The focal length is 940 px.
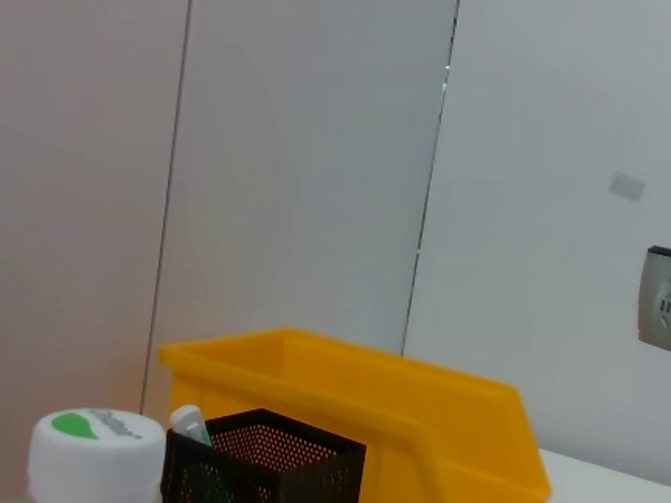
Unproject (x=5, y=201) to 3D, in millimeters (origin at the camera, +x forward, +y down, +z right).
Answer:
(506, -26, -172)

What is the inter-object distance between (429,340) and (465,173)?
176 millimetres

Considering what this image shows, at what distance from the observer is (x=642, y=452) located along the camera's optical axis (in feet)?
2.903

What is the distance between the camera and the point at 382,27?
0.817 meters

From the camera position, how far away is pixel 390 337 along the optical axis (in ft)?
3.110

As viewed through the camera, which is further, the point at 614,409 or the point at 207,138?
the point at 614,409

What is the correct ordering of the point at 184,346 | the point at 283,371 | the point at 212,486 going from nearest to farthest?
1. the point at 212,486
2. the point at 184,346
3. the point at 283,371

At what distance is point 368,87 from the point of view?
0.815m

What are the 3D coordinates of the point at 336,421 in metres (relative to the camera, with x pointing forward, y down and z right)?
(0.518, 0.094, 0.000)

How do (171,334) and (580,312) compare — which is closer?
(171,334)

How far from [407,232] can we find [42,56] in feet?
1.610

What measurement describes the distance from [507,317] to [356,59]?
0.308 meters

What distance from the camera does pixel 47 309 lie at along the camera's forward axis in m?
0.543

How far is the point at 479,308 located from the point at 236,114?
1.265 feet

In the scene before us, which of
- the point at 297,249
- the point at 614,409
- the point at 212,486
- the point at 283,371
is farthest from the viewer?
the point at 614,409

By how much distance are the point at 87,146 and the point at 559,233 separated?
0.509 m

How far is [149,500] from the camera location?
0.775 ft

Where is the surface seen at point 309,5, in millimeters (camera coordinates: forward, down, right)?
(714, -183, -19)

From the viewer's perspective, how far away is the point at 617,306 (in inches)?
34.97

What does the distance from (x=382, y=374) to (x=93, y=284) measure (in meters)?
0.201

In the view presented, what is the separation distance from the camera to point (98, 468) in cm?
22.6

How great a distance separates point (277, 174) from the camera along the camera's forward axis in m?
0.717
